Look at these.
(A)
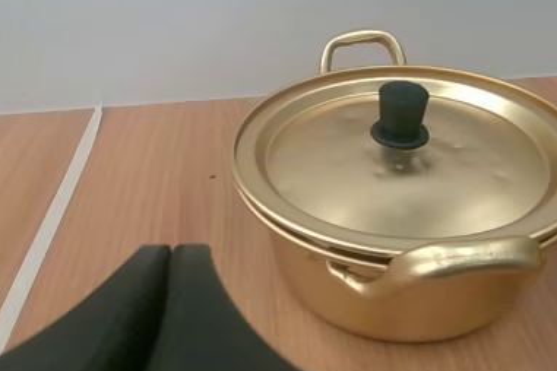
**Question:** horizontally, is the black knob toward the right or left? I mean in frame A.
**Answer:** right

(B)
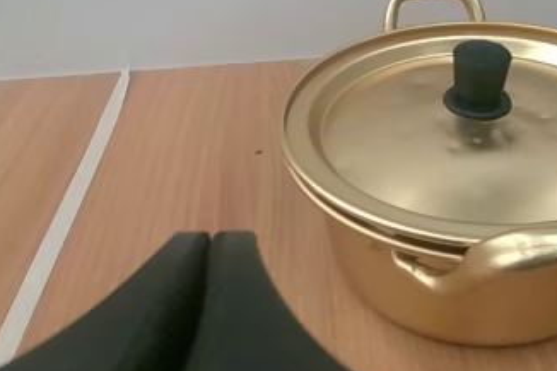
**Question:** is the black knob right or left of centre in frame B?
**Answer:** right

